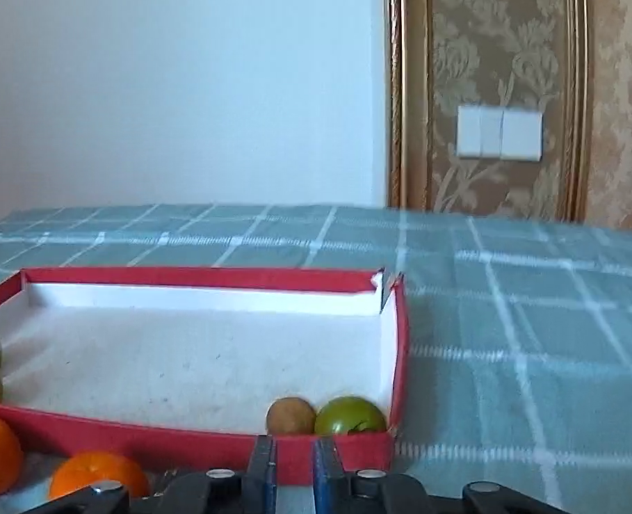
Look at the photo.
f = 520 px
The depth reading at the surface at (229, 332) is 36.7 centimeters.
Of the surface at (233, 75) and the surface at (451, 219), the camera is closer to the surface at (451, 219).
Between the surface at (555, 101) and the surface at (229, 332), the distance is 82.6 centimeters.
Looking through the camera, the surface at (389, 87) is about 85.4 centimeters away.
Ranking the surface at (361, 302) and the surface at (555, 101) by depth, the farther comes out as the surface at (555, 101).
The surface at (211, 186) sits 96.8 centimeters from the camera.
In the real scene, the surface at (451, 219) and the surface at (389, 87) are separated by 30.6 centimeters, point to point.
